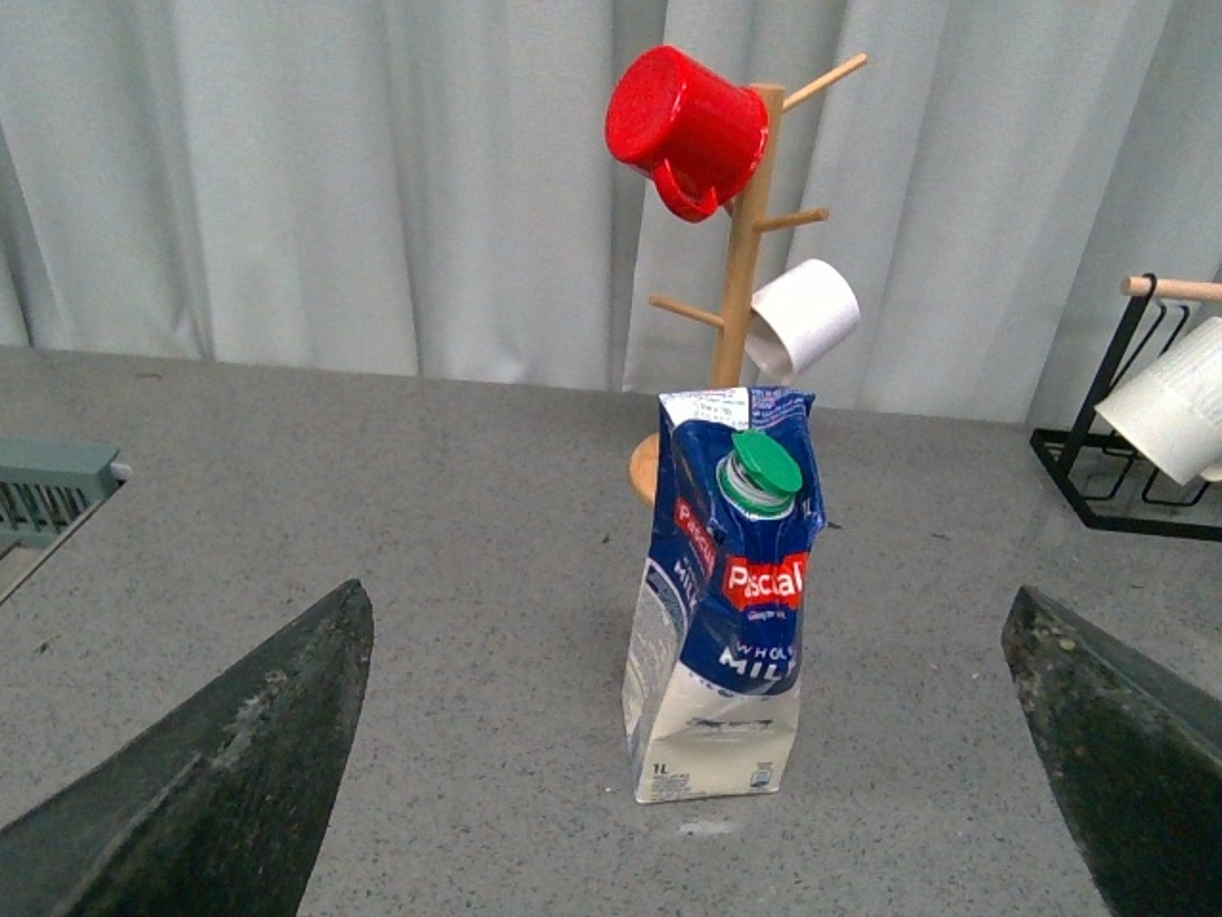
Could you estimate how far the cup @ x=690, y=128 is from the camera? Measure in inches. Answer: 16.3
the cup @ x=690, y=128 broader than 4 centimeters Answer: Yes
